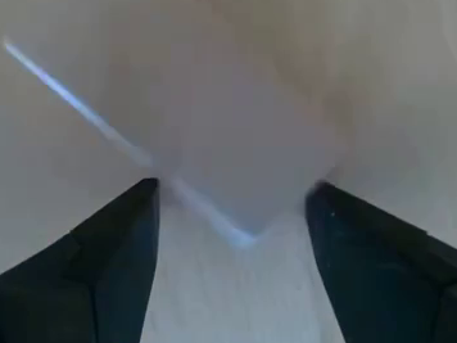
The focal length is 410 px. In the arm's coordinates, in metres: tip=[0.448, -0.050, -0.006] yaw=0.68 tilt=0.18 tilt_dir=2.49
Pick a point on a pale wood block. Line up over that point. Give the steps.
Pale wood block: at (243, 150)
Where the gripper would land: (229, 199)
Error right in the image ≈ 0.003 m
Error up in the image ≈ 0.013 m
Image right, in the arm's axes = (cos(yaw), sin(yaw)) = (cos(0.68), sin(0.68)) = (0.778, 0.629)
Image up, in the arm's axes = (-sin(yaw), cos(yaw)) = (-0.629, 0.778)
Move = error right × image right + error up × image up = 0.003 × (0.778, 0.629) + 0.013 × (-0.629, 0.778) = (-0.006, 0.012) m
Target = tip + move = (0.448, -0.050) + (-0.006, 0.012) = (0.442, -0.038) m
Length of the move = √((-0.006)² + 0.012²) = 0.013 m
Already lined up (within 0.02 m)? 0.013 < 0.02, so yes
